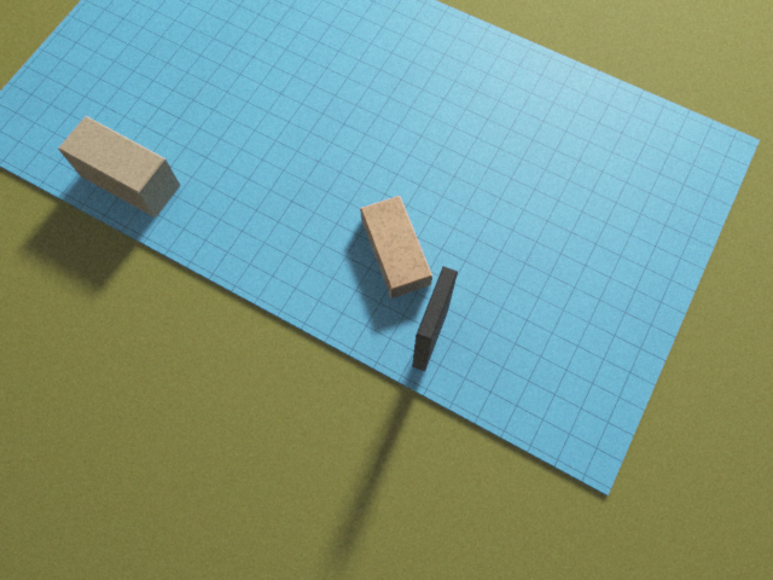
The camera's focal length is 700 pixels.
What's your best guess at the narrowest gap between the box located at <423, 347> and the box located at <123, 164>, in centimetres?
18
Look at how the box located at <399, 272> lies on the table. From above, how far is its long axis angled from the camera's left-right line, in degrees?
70
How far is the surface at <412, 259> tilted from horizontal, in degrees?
0
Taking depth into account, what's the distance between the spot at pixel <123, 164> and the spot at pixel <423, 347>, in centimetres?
21
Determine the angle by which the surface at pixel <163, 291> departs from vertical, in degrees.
90
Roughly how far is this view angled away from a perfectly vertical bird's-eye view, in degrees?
20
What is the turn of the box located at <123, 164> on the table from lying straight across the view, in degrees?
30
